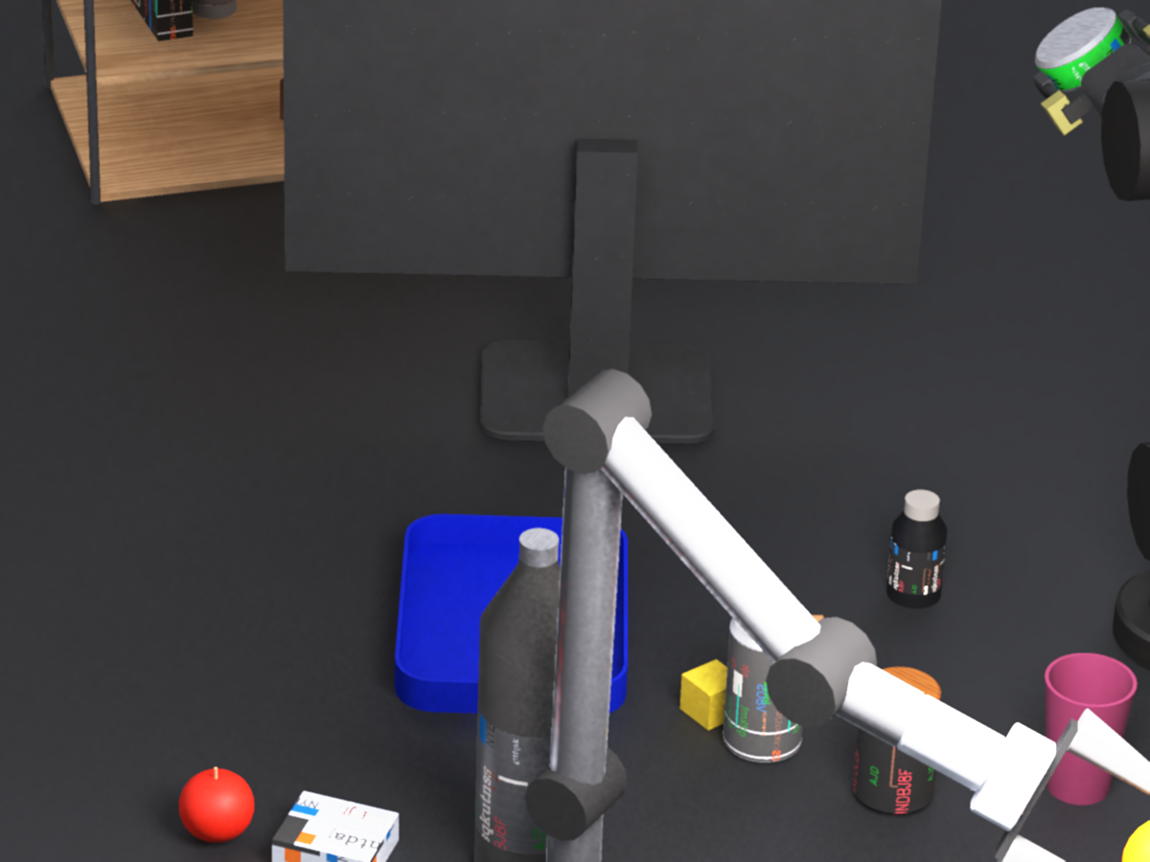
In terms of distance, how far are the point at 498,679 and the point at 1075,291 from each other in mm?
1135

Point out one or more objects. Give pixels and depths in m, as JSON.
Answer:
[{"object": "cup", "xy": [1069, 700], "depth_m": 3.308}]

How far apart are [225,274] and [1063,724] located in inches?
43.90

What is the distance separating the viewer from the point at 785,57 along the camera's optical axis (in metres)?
3.690

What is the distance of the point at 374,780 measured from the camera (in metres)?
3.369

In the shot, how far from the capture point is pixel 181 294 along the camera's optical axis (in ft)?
13.190

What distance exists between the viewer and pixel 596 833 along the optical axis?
10.352 feet

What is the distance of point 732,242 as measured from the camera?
12.444 feet

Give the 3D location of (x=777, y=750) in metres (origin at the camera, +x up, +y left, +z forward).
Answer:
(-0.266, -0.169, 3.395)

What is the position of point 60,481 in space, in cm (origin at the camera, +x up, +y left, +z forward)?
(-4.6, 47.0, 373.2)

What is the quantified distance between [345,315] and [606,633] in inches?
39.88

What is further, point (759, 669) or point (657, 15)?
point (657, 15)

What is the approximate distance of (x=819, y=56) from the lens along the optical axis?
3.690 metres

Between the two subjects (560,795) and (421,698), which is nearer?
(560,795)

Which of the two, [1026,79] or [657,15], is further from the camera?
[1026,79]

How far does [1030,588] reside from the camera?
3634 millimetres

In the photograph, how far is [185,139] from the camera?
14.014ft

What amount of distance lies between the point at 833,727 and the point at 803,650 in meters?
0.620
